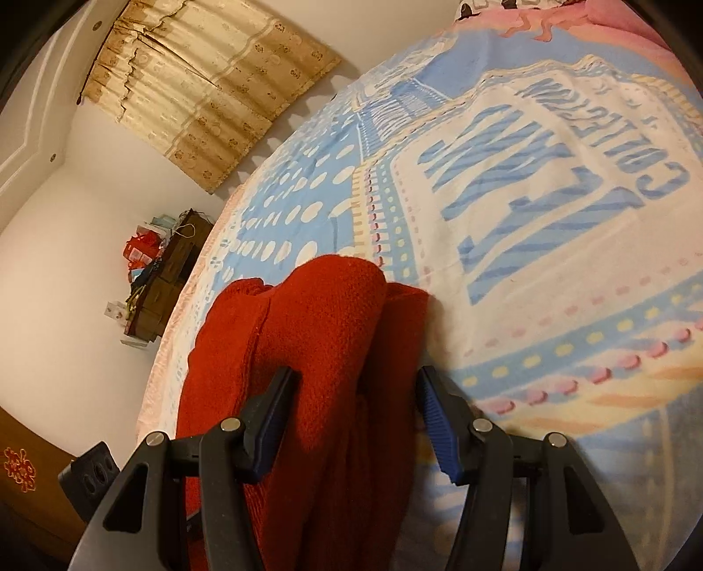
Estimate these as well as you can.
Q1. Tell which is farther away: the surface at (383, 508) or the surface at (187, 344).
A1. The surface at (187, 344).

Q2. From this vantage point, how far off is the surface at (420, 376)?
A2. 10.8 cm.

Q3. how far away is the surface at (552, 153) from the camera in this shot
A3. 10.6 cm.

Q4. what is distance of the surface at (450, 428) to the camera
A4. 7.5 cm.

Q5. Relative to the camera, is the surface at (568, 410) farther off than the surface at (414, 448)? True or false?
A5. False.

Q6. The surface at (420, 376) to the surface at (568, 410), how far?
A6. 6.4 cm.

